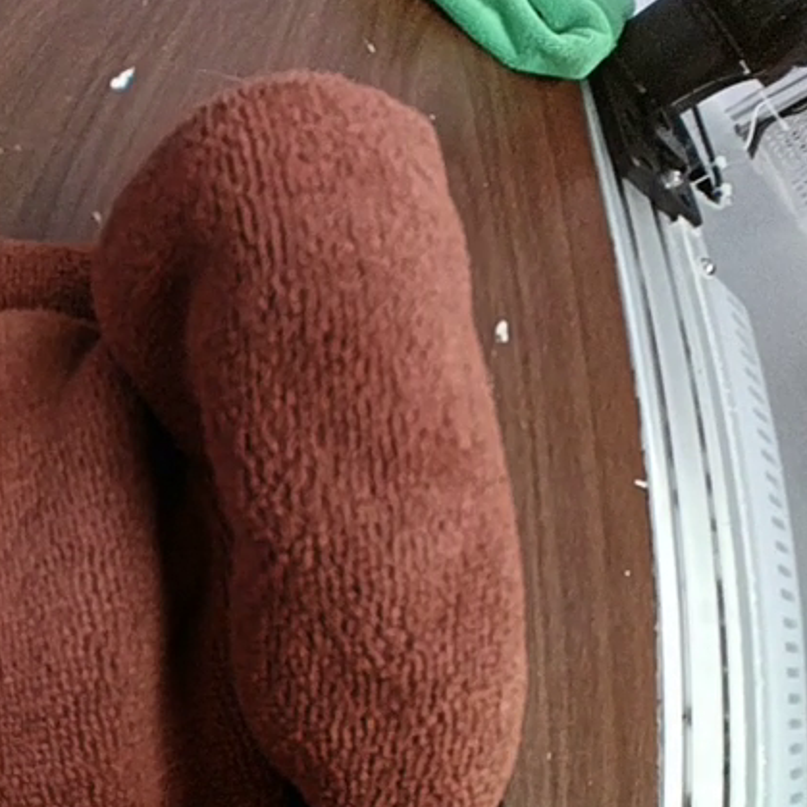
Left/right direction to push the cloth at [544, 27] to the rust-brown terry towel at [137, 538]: left.
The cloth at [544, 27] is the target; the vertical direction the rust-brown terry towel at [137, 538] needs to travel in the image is up.
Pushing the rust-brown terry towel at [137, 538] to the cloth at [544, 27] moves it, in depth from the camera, farther
